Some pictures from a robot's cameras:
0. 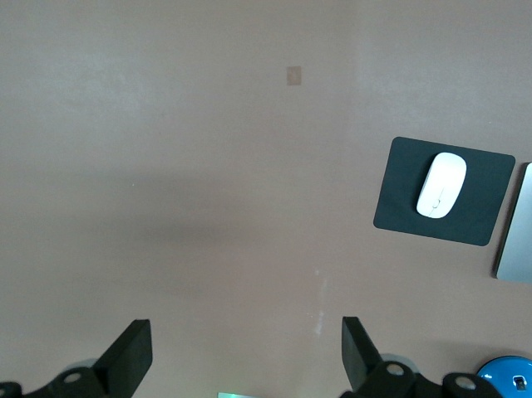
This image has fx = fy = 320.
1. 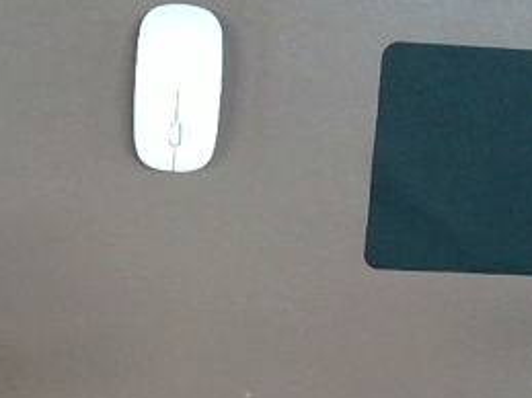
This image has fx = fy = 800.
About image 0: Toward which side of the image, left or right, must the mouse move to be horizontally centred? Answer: left
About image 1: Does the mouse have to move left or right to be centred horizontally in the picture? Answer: right
